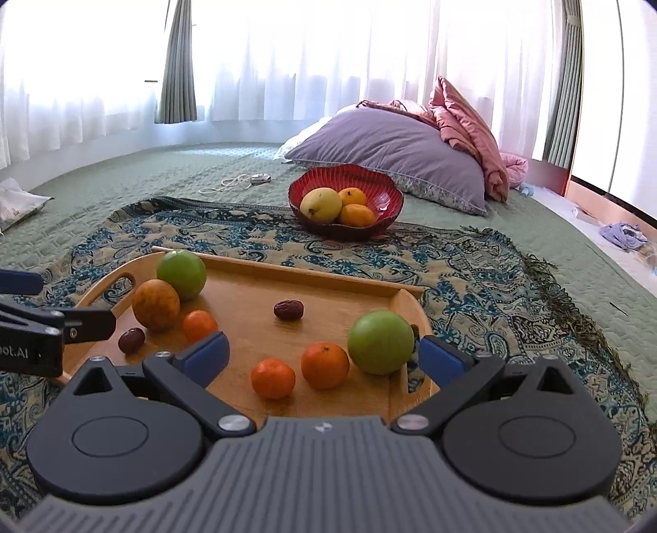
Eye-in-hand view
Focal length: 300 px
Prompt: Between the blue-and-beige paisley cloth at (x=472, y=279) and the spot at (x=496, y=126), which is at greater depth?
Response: spot at (x=496, y=126)

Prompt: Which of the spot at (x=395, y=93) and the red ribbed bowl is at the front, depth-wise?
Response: red ribbed bowl

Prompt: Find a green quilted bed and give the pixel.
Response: (x=123, y=176)

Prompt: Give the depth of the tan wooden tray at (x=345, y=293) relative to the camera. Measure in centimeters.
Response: 37.7

